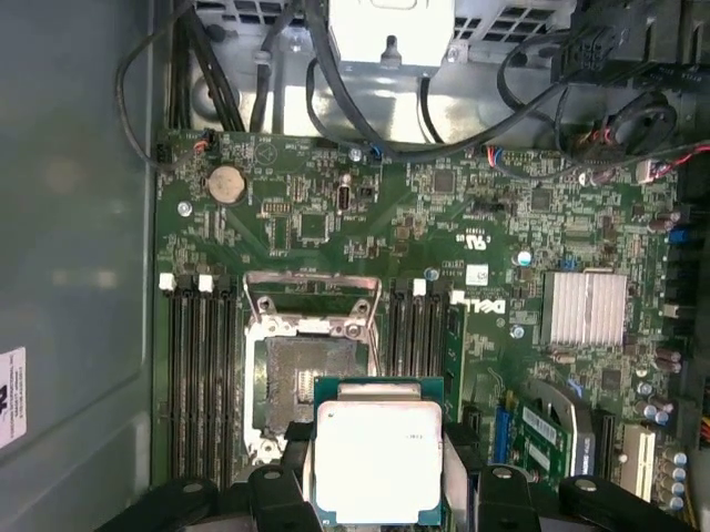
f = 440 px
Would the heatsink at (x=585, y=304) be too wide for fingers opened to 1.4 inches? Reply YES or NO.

YES.

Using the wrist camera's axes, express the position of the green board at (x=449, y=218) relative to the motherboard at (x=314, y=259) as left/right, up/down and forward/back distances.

Right by 3.1 inches, up by 1.0 inches and forward by 0.1 inches.

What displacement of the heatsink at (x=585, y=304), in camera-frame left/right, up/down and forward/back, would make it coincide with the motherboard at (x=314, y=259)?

Left by 6.2 inches, up by 1.0 inches and forward by 0.0 inches.

